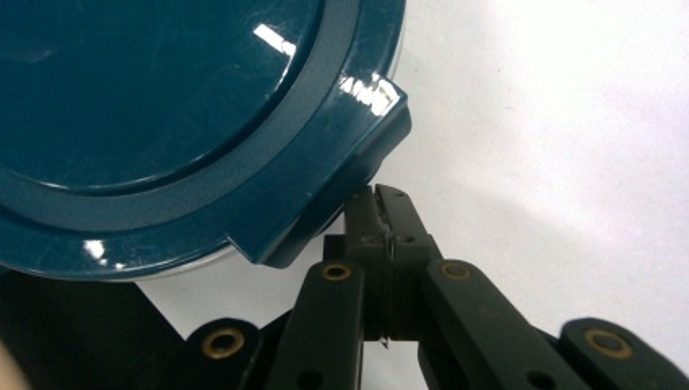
> How far from the spot at pixel (286,228) is the lid near (163,122)?
roughly 4.0 cm
> Quick one: depth of the spot at pixel (397,36)?
roughly 8.1 cm
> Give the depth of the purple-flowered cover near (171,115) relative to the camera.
I can't see the purple-flowered cover here.
